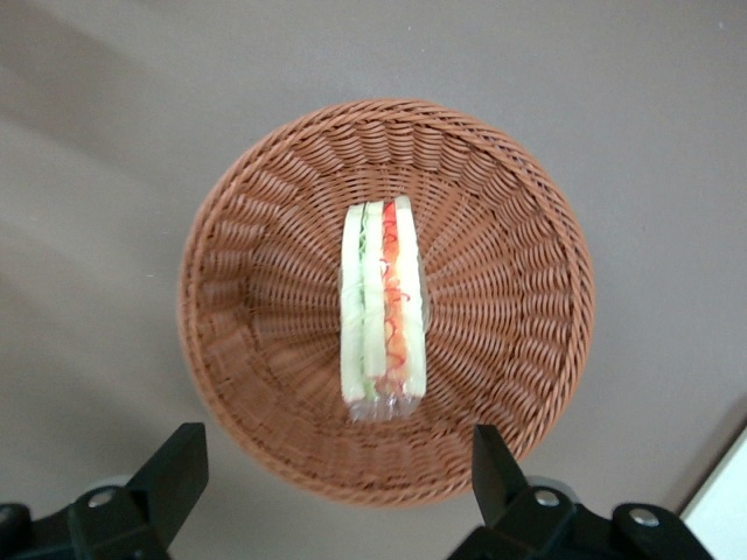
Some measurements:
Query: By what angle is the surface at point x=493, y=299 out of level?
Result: 9°.
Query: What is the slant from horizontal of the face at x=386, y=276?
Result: 35°.
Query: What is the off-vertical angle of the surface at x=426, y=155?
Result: 26°.
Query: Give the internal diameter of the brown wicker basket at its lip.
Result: 10.7 inches.
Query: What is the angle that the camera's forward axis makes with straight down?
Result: 7°.
